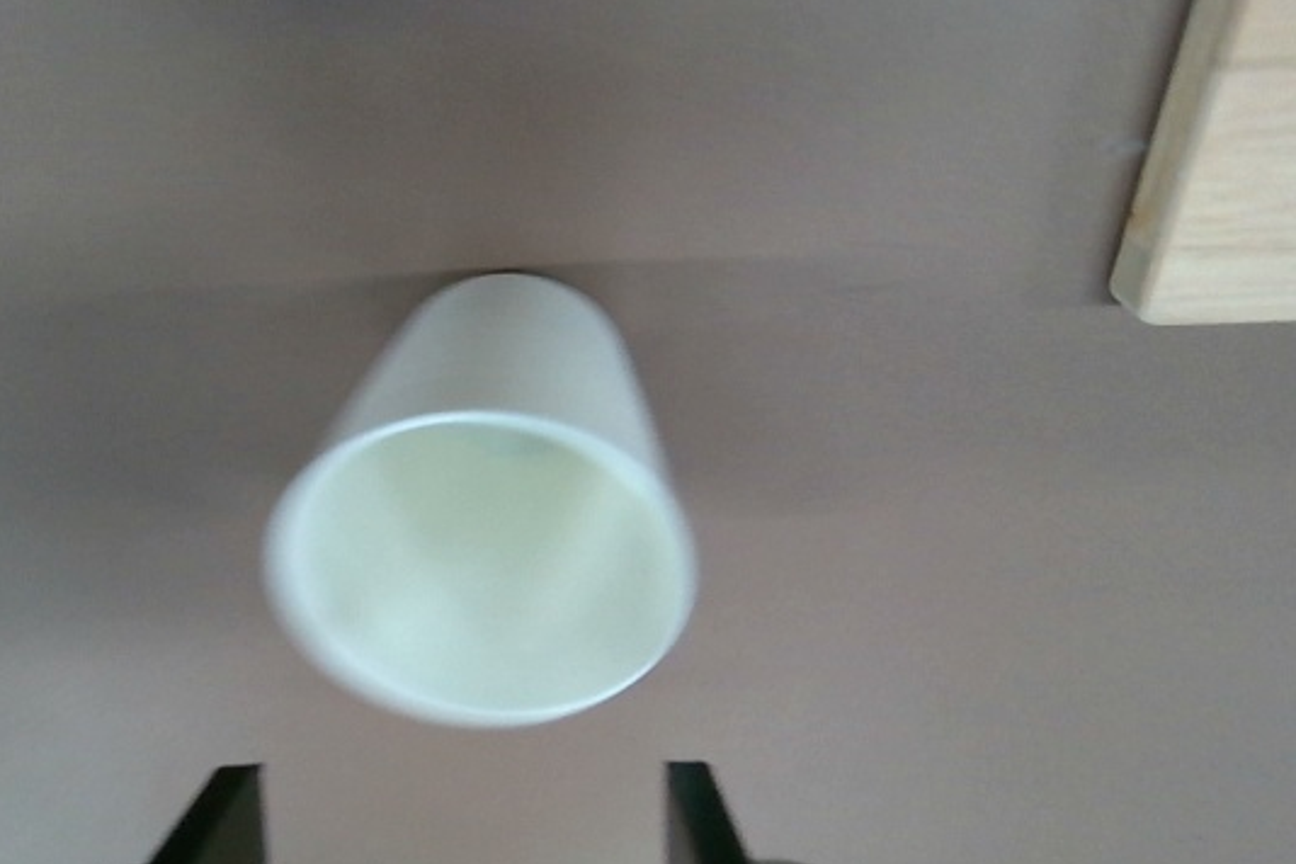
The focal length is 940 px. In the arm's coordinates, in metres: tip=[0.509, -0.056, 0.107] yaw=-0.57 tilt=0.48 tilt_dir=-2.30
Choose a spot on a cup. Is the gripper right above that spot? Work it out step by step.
Cup: at (452, 573)
Spot straight below the gripper: (483, 659)
Gap right in the image ~ -0.009 m
Gap up in the image ~ 0.005 m
Image right, in the arm's axes = (cos(yaw), sin(yaw)) = (cos(-0.57), sin(-0.57)) = (0.842, -0.540)
Image up, in the arm's axes = (-sin(yaw), cos(yaw)) = (0.540, 0.842)
Move = gap right * image right + gap up * image up = -0.009 * (0.842, -0.540) + 0.005 * (0.540, 0.842) = (-0.005, 0.009) m
New position = tip + move = (0.509, -0.056) + (-0.005, 0.009) = (0.504, -0.047) m
Length of the move = sqrt((-0.005)**2 + 0.009**2) = 0.010 m
Lined up (within 0.02 m)? 0.010 < 0.02, so yes
